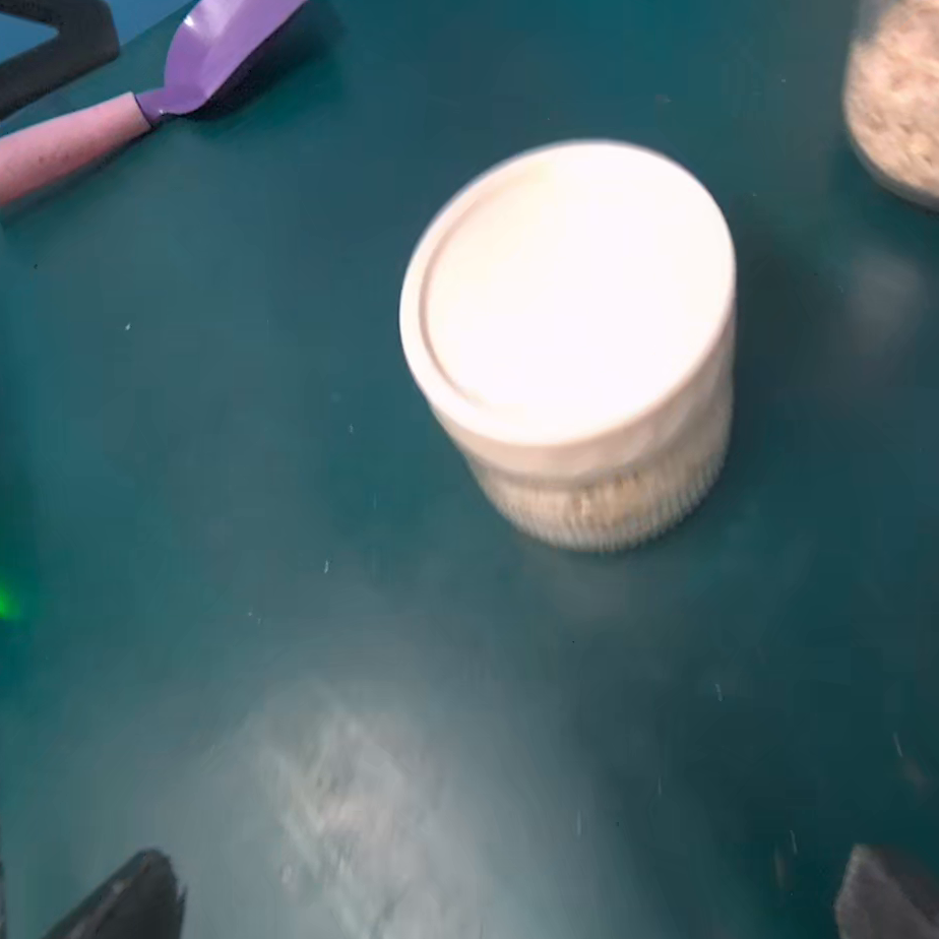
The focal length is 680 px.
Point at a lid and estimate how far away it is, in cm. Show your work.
Position in the image: (570, 280)
Edges: (405, 351), (727, 232)
Span in pixels = sqrt((727 - 405)^2 + (351 - 232)^2) = 343 px
Real span: about 7.8 cm
Depth = focal length * real span / span in pixels = 680 * 7.8 / 343 = 15.5 cm
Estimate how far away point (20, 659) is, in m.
0.256
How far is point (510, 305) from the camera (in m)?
0.165
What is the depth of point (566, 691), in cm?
19.9
